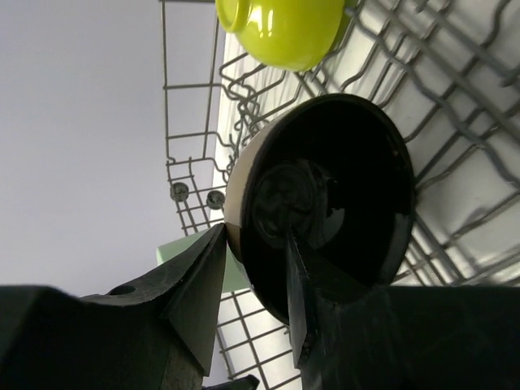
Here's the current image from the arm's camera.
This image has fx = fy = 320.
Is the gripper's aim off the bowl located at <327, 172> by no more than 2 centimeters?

No

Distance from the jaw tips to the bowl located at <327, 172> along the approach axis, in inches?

2.1

